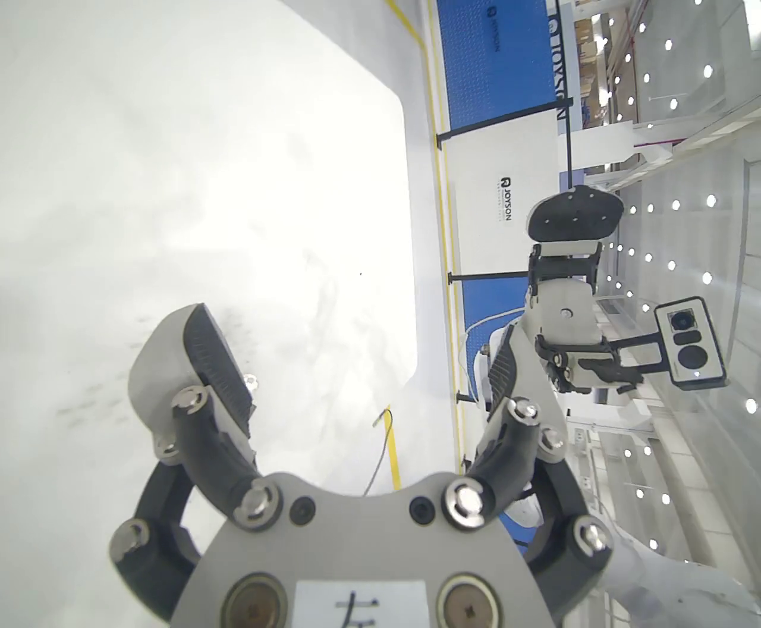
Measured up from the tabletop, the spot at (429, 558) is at 8.9 inches.
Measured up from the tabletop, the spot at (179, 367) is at 5.8 inches.
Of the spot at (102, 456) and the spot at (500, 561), the spot at (102, 456) is lower.
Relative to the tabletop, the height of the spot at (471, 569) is 9.2 inches.
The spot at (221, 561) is 7.6 inches above the tabletop.
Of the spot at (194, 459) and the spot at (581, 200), the spot at (581, 200) is higher.
